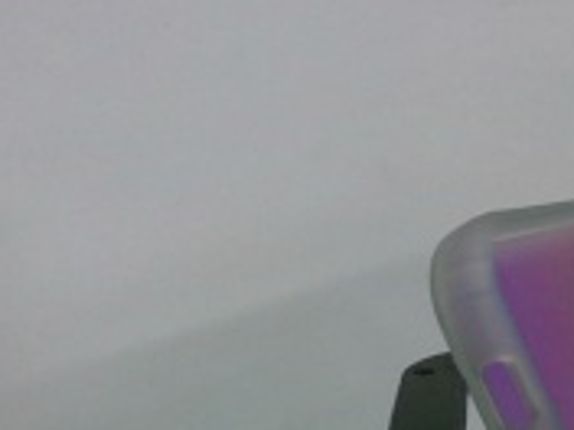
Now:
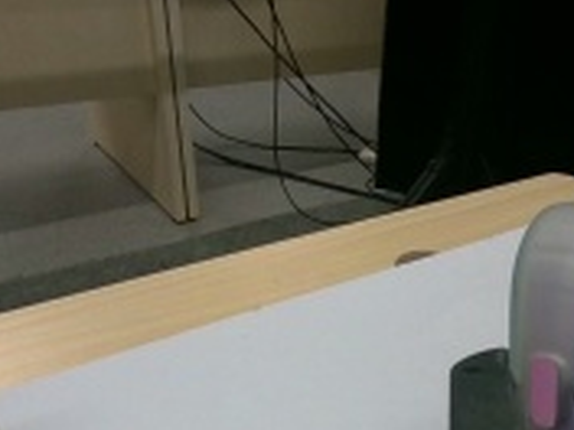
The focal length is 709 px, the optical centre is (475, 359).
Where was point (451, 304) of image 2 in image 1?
[439, 11]
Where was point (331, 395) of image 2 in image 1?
[248, 98]
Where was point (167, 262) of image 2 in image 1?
out of view
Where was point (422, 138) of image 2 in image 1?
out of view
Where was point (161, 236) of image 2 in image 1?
out of view
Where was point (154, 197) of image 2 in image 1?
out of view
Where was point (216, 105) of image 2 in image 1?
out of view
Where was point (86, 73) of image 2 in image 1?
out of view
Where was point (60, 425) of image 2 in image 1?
out of view
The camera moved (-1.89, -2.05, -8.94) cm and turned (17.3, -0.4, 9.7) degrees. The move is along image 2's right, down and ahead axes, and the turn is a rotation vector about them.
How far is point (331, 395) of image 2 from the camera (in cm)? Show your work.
In image 1: (248, 98)
Lens distortion: small
Without the rotation = (248, 98) rotated by (-17.3, 0.4, -9.7) degrees = (244, 361)
Parallax in x = 244 − 331 = -87 px
Pixels from centre = 244 − 475 = -231 px
Depth = (focal length × move right − pixels from centre × move ahead) / parallax = (709 × (-1.89) − (-231) × (-8.94)) / (-87) = (-1340.01 − 2065.14) / (-87) = -3405.15 / (-87) = 39.1 cm
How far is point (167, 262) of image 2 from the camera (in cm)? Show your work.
In image 1: out of view, so can't triangulate
Estimated depth ≈ 157.4 cm
